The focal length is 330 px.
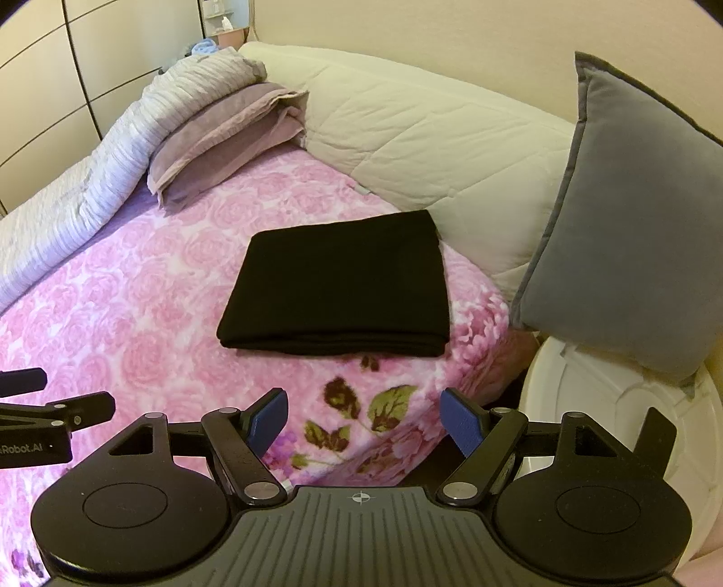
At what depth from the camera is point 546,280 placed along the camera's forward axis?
1.392ft

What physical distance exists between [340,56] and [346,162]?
12.58 inches

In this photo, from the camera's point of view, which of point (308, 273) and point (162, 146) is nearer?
point (308, 273)

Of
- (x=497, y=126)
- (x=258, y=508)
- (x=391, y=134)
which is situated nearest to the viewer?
(x=258, y=508)

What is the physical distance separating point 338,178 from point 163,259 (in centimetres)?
45.6

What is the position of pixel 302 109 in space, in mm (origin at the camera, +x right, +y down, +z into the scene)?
(-150, -565, 815)

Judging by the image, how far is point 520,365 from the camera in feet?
2.095

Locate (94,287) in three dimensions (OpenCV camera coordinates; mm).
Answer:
(-632, -60, 639)

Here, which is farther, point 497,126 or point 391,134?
point 391,134

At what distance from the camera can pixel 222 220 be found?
2.399 feet

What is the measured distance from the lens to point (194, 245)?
0.685 m

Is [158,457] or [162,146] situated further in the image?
[162,146]

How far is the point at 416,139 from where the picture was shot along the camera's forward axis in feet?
1.859

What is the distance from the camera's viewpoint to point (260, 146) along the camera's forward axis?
0.841m

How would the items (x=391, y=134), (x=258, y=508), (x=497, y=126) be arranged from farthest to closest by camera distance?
1. (x=391, y=134)
2. (x=497, y=126)
3. (x=258, y=508)

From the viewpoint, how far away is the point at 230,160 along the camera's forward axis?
32.44 inches

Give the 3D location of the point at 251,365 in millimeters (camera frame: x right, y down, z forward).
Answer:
(-154, 78, 482)

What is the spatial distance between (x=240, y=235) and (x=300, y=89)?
468 millimetres

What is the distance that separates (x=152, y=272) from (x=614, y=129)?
0.844 meters

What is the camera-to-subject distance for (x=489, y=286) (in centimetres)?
52.7

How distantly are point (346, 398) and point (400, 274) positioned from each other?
20.5 centimetres

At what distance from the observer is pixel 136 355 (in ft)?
1.678

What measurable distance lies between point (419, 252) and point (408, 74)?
390 mm
